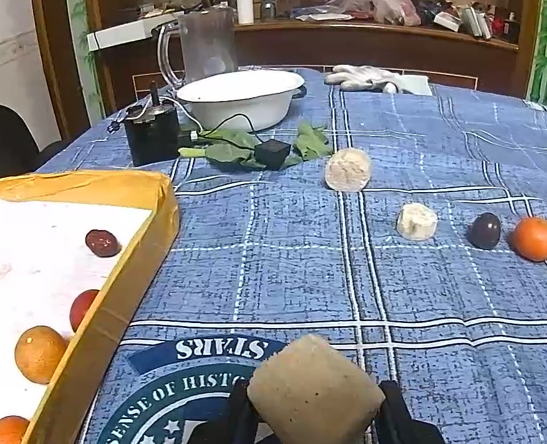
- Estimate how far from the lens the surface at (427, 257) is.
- It's 243 mm away.
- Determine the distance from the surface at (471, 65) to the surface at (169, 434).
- It comes to 1015 mm.
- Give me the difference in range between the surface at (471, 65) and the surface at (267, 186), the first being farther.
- Roughly 516 mm farther from the camera.
